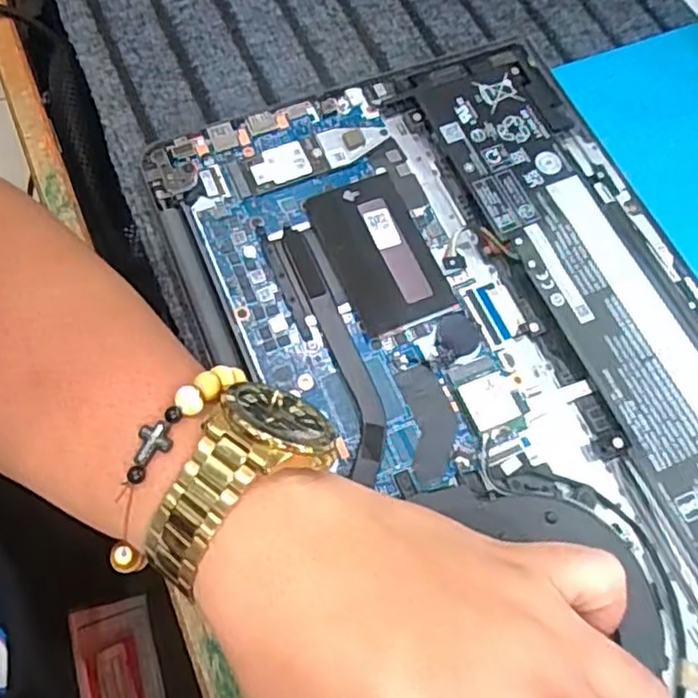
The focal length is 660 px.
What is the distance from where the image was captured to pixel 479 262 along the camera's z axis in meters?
0.33

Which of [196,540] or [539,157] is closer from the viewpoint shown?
[196,540]

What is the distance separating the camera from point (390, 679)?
7.26 inches

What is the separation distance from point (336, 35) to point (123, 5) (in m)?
0.13

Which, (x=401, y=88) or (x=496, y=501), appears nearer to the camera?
(x=496, y=501)

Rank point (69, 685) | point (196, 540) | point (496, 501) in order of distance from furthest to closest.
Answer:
1. point (69, 685)
2. point (496, 501)
3. point (196, 540)

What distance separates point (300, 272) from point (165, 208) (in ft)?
0.24

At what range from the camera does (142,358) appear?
0.752ft

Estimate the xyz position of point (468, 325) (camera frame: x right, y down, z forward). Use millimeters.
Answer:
(53, -12, 314)

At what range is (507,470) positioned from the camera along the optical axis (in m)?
0.29

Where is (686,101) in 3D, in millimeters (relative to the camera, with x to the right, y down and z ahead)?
(190, -144, 390)

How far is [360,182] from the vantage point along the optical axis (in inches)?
12.91

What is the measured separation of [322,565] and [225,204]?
186 mm

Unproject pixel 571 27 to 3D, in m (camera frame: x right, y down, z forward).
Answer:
(0.134, -0.199, 0.405)

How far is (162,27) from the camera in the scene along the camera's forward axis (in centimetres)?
36.7

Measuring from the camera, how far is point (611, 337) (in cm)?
31.7

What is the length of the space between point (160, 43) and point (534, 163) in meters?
0.22

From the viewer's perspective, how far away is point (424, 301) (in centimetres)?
31.2

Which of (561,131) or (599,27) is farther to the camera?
(599,27)

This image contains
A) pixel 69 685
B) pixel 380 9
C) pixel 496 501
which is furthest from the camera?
pixel 380 9

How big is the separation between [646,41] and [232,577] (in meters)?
0.39

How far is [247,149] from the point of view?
12.93 inches

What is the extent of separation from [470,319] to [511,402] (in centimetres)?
4.1
